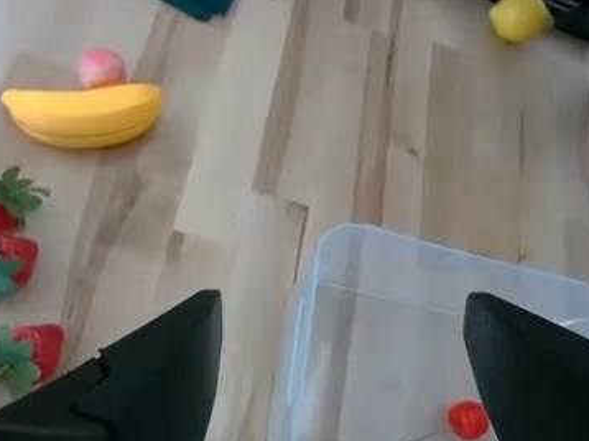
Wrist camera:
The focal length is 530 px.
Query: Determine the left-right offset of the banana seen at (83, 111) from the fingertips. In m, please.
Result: Left by 0.142 m.
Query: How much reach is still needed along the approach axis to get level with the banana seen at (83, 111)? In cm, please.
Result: 23.0 cm.
